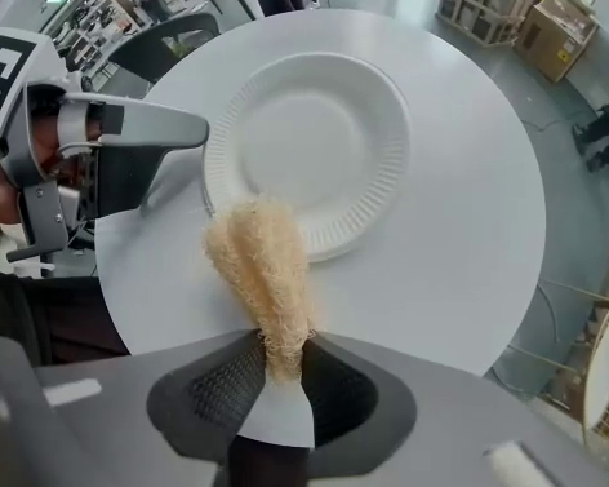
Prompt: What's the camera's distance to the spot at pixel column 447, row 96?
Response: 136 millimetres

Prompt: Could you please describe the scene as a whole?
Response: The view looks down on a round white table with a white plate on it, while the gripper at the bottom holds a shaggy, tan object near the plate's edge. Another grey gripper device reaches in from the left. Around the table, a cluttered room is visible, with a cardboard box on the floor at the upper right.

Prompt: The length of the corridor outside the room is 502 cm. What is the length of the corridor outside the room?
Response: 502 cm

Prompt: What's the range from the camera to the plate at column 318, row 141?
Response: 154 millimetres

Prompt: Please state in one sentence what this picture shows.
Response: A gripper holds a fibrous, tan object over a round white table, beside a white plate with a ridged rim.

